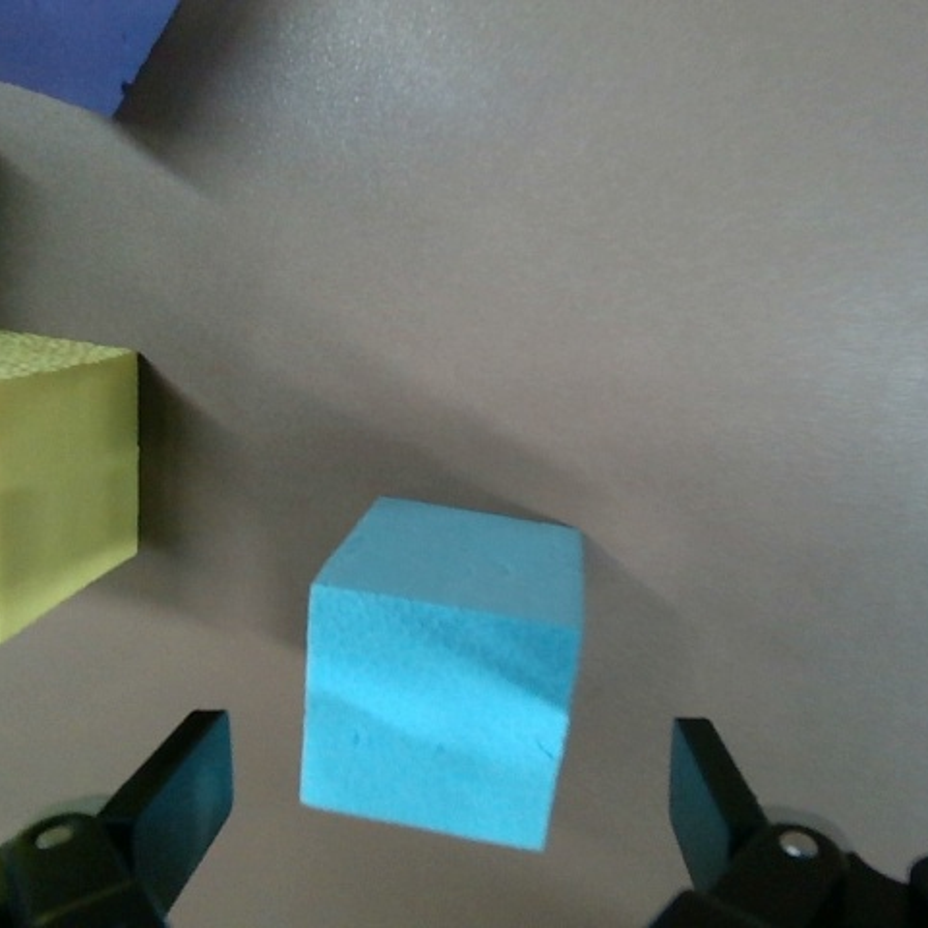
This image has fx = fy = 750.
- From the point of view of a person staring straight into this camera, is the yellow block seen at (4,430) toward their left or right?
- right
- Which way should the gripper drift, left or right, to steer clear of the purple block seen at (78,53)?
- right
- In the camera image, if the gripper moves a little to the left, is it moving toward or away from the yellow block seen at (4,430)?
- toward
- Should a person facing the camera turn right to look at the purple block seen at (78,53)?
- yes
